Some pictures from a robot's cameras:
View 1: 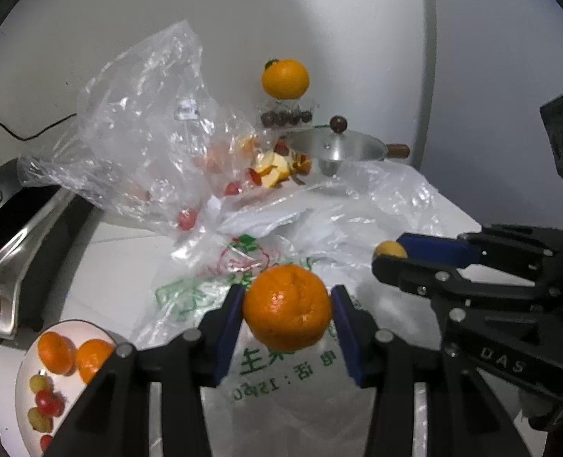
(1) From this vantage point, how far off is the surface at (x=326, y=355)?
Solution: 16.4 cm
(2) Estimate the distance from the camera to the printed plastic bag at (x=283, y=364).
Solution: 15.9 cm
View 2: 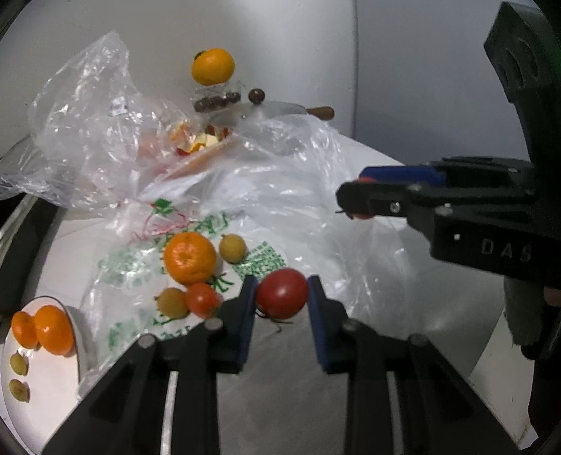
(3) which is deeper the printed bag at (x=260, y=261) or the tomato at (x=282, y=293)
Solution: the printed bag
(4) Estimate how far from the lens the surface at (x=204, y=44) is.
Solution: 40.8 cm
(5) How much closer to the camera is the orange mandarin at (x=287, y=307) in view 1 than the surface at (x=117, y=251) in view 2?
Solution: 9.1 cm
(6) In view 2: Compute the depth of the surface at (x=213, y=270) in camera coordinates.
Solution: 17.5 cm
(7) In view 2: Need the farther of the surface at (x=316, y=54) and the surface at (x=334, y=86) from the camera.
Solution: the surface at (x=334, y=86)
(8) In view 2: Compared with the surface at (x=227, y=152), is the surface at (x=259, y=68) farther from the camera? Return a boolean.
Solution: true
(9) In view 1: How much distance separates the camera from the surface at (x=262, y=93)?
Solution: 50.6 cm
